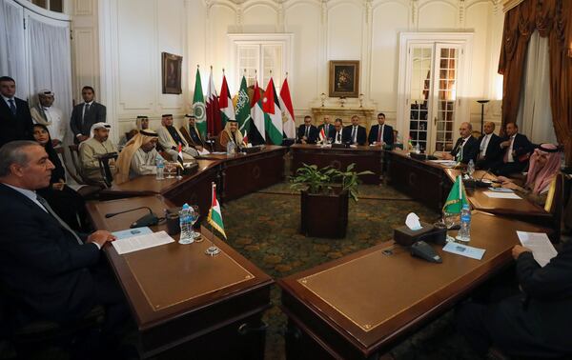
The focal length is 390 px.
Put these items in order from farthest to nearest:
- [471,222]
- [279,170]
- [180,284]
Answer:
[279,170] > [471,222] > [180,284]

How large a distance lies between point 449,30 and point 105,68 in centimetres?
742

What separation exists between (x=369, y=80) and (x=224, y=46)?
3.71 metres

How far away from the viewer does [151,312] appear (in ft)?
4.89

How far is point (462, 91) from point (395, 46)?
6.31 ft

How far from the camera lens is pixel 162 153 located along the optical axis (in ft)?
19.5

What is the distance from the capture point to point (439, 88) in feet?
30.9

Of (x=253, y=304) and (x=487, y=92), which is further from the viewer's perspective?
(x=487, y=92)

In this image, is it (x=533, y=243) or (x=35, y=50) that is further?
(x=35, y=50)

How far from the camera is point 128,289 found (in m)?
1.67

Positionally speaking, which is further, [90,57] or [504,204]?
[90,57]

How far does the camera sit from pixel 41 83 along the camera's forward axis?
5.82m

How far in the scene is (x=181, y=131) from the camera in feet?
26.8

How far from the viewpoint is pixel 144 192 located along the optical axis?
3369 mm

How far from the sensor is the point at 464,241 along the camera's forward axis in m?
2.35

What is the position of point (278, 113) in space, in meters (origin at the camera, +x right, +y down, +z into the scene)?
(-0.15, -1.40, 8.34)

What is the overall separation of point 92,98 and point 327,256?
4431mm

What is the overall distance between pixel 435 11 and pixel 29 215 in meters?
9.59

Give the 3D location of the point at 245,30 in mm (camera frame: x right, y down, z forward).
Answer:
(-1014, -3735, 9844)

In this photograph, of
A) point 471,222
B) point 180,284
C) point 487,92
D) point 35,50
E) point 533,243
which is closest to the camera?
point 180,284

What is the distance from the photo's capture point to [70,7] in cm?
616

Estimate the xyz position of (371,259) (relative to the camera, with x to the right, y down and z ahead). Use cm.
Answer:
(45, 42, 209)

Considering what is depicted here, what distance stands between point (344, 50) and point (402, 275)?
851 centimetres
